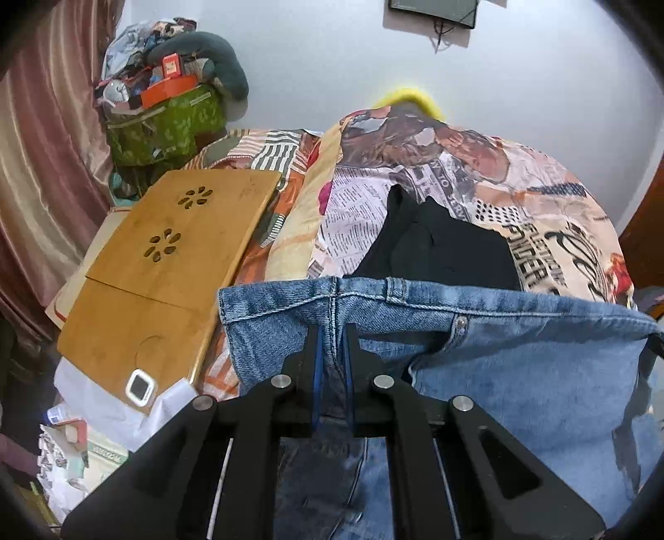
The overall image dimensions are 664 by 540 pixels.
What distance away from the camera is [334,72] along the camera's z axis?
0.985 metres

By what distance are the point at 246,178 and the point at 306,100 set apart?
3.033ft

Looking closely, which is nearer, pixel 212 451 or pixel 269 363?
pixel 212 451

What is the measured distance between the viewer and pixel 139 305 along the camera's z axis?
0.997 ft

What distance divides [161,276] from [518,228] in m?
0.658

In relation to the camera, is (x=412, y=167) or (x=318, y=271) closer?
(x=318, y=271)

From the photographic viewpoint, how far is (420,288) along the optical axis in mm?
113

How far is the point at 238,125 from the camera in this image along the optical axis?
1269 millimetres

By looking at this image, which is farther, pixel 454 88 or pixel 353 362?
pixel 454 88

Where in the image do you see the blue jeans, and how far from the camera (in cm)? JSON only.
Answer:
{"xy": [518, 353], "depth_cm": 14.7}

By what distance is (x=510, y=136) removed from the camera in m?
1.028

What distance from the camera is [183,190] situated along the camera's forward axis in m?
0.480

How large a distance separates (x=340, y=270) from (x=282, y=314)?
0.729 feet

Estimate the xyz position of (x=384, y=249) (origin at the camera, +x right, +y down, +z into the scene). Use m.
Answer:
(0.072, -0.027, 0.349)

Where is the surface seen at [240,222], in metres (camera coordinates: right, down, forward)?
(-0.161, -0.081, 0.421)

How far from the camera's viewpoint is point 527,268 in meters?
0.323

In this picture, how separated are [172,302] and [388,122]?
0.548m

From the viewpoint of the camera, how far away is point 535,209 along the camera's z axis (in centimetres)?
42.3
